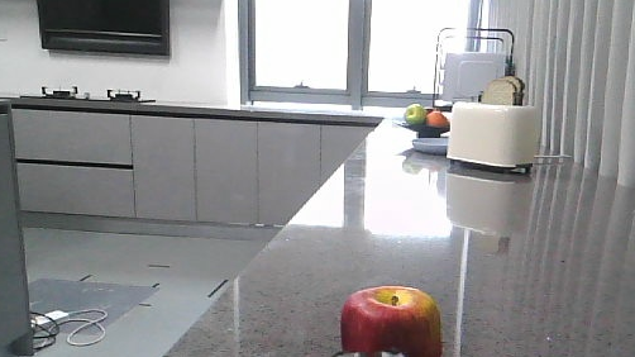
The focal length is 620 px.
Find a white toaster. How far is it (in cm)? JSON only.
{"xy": [491, 136], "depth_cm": 160.1}
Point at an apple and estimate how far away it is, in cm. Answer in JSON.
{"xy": [391, 324], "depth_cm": 41.2}
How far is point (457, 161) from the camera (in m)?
1.70
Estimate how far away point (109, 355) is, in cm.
243.1
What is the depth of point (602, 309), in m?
0.61
